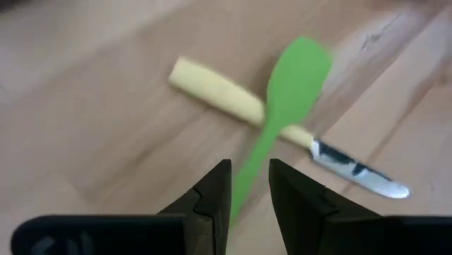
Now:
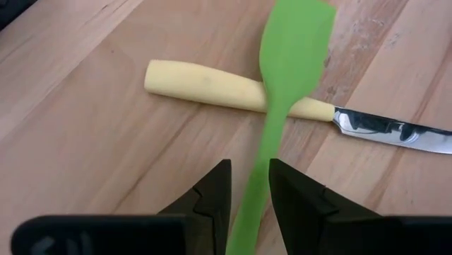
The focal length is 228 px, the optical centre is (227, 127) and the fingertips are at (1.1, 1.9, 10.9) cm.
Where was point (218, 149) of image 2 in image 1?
[213, 149]
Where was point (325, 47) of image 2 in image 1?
[320, 88]
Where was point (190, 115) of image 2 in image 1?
[196, 113]
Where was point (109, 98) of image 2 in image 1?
[135, 81]
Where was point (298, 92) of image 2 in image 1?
[291, 117]
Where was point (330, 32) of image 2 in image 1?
[326, 80]
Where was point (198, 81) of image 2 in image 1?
[215, 87]
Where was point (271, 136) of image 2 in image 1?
[262, 149]
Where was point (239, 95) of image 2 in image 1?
[246, 107]
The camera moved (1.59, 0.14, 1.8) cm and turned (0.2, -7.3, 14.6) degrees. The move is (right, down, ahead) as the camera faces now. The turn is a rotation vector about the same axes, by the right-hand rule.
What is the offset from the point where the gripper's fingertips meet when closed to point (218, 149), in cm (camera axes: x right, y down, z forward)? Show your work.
Same point in image 1: (213, 149)
Lens distortion: small
Without the rotation = (213, 149) rotated by (-0.2, 7.3, -14.6) degrees = (248, 149)
Shift in x = 248 − 218 = 30 px
Pixels from centre = 248 − 227 = 21 px
Depth = (focal length × move right − pixels from centre × move ahead) ÷ shift = (228 × 1.59 − 21 × 1.8) ÷ 30 = (362.52 − 37.8) ÷ 30 = 324.72 ÷ 30 = 10.8 cm
Right of the camera = (x − centre x) × depth ÷ focal length = (218 − 227) × 10.8 ÷ 228 = -0.4 cm
Down from the camera = (y − centre y) × depth ÷ focal length = (149 − 127) × 10.8 ÷ 228 = 1.0 cm
From the fingertips = (right, down, depth) − fingertips = (-0.4, 1.0, 10.8) − (1.1, 1.9, 10.9) = (-1.5, -0.9, -0.1) cm
Between the fingers? yes
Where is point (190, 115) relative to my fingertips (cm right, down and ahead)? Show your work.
Same point in image 1: (196, 113)
Lens distortion: small
Without the rotation = (196, 113) rotated by (-0.2, 7.3, -14.6) degrees = (223, 118)
Shift in x = 223 − 190 = 33 px
Pixels from centre = 223 − 227 = -4 px
Depth = (focal length × move right − pixels from centre × move ahead) ÷ shift = (228 × 1.59 − (-4) × 1.8) ÷ 33 = (362.52 − (-7.2)) ÷ 33 = 369.72 ÷ 33 = 11.2 cm
Right of the camera = (x − centre x) × depth ÷ focal length = (190 − 227) × 11.2 ÷ 228 = -1.8 cm
Down from the camera = (y − centre y) × depth ÷ focal length = (115 − 127) × 11.2 ÷ 228 = -0.6 cm
From the fingertips = (right, down, depth) − fingertips = (-1.8, -0.6, 11.2) − (1.1, 1.9, 10.9) = (-2.9, -2.5, 0.3) cm
Between the fingers? no
